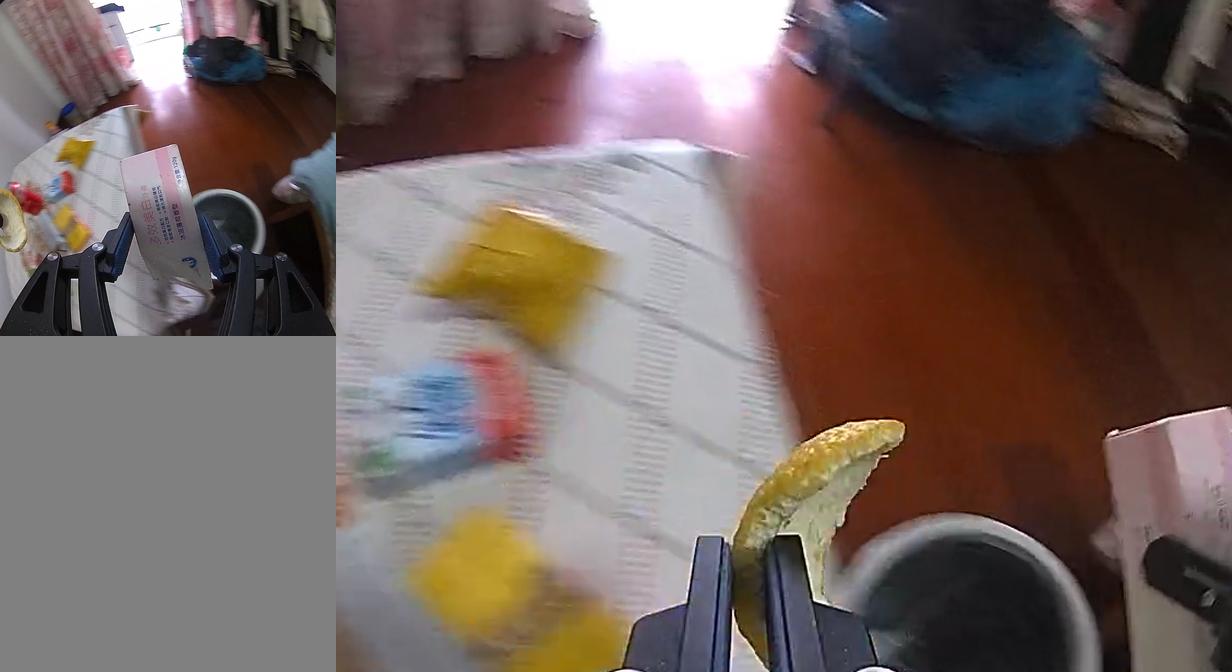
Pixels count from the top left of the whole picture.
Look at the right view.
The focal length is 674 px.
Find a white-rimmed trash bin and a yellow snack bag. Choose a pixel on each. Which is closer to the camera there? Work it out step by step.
White-rimmed trash bin: pixel (978, 622), depth ~ 60.3 cm
Yellow snack bag: pixel (520, 273), depth ~ 33.1 cm
Compare the depths: 33.1 < 60.3
Closer: yellow snack bag
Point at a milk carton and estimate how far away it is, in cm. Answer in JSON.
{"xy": [445, 414], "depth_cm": 29.4}
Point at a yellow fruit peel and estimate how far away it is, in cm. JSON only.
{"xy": [817, 492], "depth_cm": 13.7}
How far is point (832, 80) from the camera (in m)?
1.219
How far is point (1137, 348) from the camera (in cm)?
105.1
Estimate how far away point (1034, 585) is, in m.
0.535
